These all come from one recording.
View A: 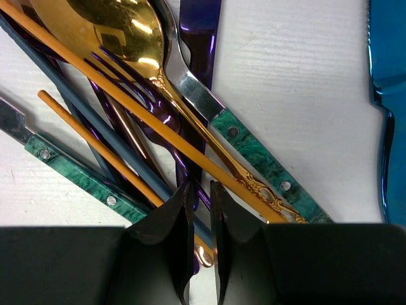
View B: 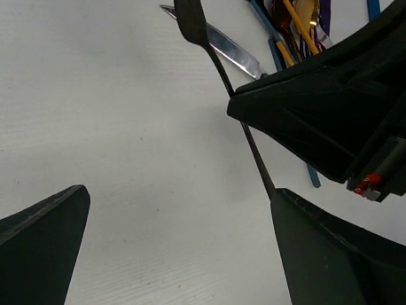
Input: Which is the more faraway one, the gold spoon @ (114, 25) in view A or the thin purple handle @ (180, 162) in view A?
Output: The thin purple handle.
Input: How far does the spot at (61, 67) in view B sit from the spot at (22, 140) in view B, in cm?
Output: They're about 6.0cm apart.
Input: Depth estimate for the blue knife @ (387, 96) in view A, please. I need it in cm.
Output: Looks like 12.9cm.
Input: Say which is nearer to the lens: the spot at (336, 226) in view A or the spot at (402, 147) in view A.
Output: The spot at (336, 226) in view A, I think.
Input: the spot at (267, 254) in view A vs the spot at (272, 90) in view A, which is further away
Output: It's the spot at (272, 90) in view A.
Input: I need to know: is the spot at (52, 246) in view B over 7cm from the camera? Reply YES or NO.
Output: YES.
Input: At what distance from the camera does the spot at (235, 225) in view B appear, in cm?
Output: Somewhere near 36.7cm.
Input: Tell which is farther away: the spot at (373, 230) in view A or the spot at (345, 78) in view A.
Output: Probably the spot at (345, 78) in view A.
